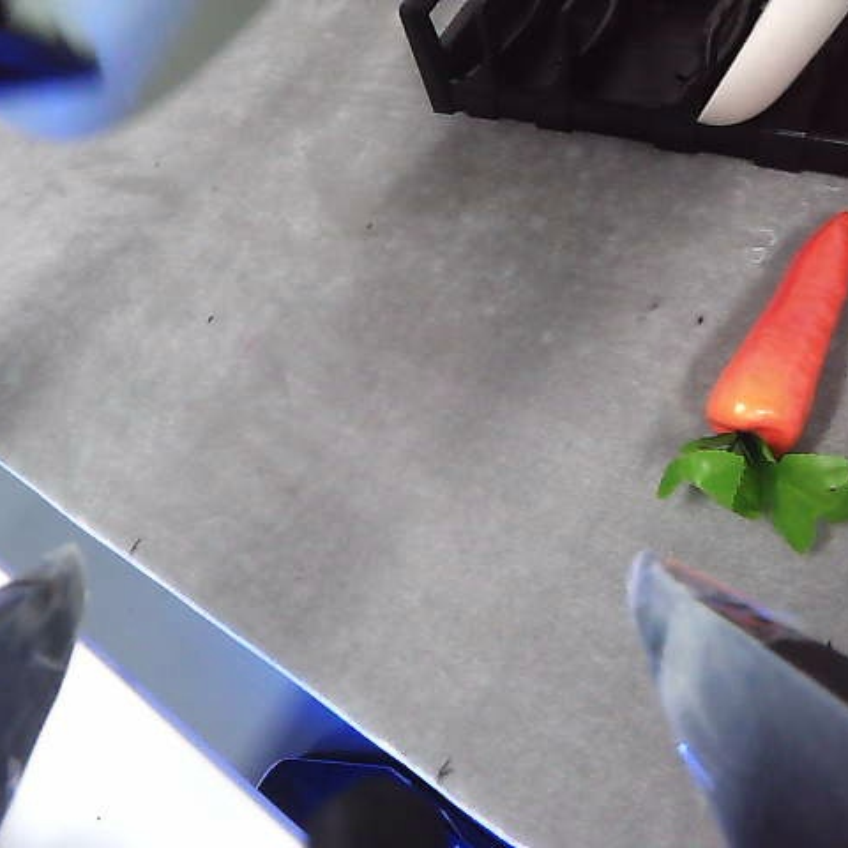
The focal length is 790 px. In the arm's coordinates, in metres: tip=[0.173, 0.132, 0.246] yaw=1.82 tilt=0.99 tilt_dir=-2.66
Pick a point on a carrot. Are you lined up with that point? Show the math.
Carrot: at (764, 393)
Going straight down, the gripper lands at: (546, 795)
Gap right in the picture ≈ 0.111 m
Gap up in the picture ≈ 0.142 m
Picture right, in the arm's axes = (cos(yaw), sin(yaw)) = (cos(1.82), sin(1.82)) = (-0.247, 0.969)
Picture up, in the arm's axes = (-sin(yaw), cos(yaw)) = (-0.969, -0.247)
Move = gap right × picture right + gap up × picture up = 0.111 × (-0.247, 0.969) + 0.142 × (-0.969, -0.247) = (-0.165, 0.072) m
Goal = tip + move = (0.173, 0.132) + (-0.165, 0.072) = (0.008, 0.204) m
Length of the move = √((-0.165)² + 0.072²) = 0.180 m
Lined up (within 0.02 m)? 0.180 ≥ 0.02, so no
